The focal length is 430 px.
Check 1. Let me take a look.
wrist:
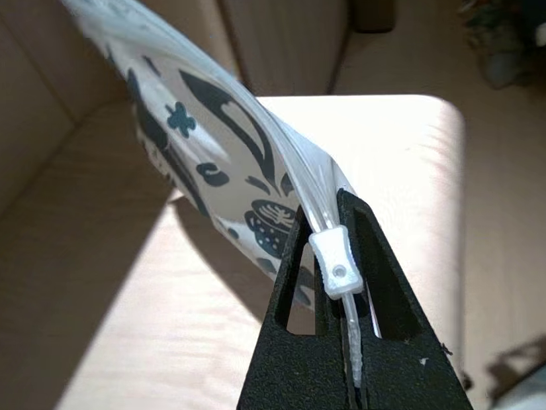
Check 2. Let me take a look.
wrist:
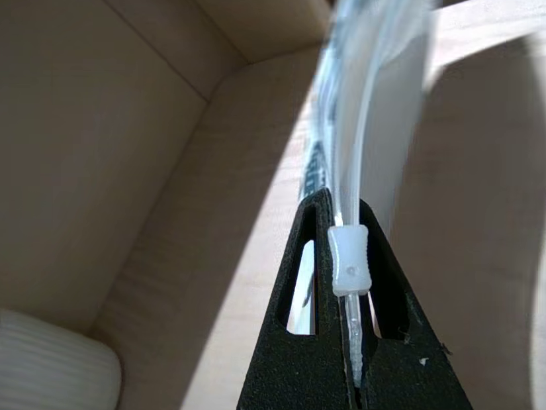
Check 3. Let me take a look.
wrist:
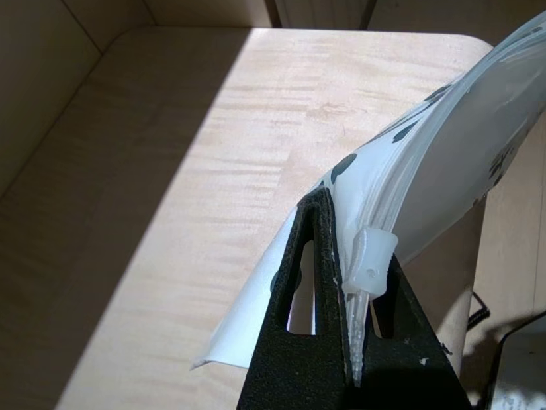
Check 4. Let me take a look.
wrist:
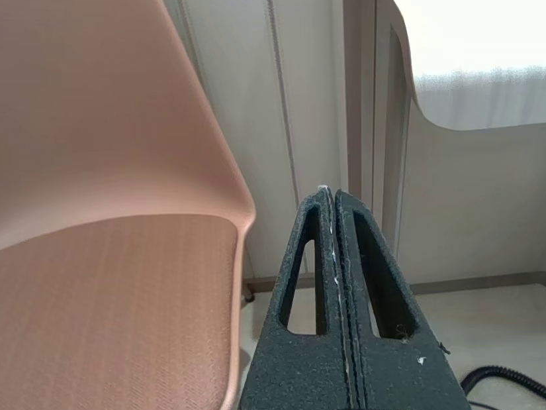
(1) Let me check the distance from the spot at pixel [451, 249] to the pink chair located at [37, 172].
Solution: Between the spot at pixel [451, 249] and the pink chair located at [37, 172], the distance is 31.5 inches.
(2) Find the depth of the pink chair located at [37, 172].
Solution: The camera depth at the pink chair located at [37, 172] is 23.8 inches.
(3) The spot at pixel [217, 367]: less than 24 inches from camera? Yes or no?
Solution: yes
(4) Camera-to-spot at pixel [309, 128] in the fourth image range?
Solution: The estimated depth of the spot at pixel [309, 128] in the fourth image from the camera is 28.4 inches.
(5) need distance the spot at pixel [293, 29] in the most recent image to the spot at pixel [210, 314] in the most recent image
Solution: From the spot at pixel [293, 29] in the most recent image to the spot at pixel [210, 314] in the most recent image it is 15.7 inches.
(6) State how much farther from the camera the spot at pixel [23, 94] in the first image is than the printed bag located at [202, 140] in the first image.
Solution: Compared with the printed bag located at [202, 140] in the first image, the spot at pixel [23, 94] in the first image is farther from the lens by 8.3 inches.
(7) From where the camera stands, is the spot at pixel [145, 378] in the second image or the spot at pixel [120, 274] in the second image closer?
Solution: Between the spot at pixel [145, 378] in the second image and the spot at pixel [120, 274] in the second image, the one that comes first in depth is the spot at pixel [145, 378] in the second image.
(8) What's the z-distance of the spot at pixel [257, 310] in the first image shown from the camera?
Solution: The image puts the spot at pixel [257, 310] in the first image shown at a depth of 9.9 inches.
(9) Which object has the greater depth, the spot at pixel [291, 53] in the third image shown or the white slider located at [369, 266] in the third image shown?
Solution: Between the spot at pixel [291, 53] in the third image shown and the white slider located at [369, 266] in the third image shown, the one lying at greater depth is the spot at pixel [291, 53] in the third image shown.
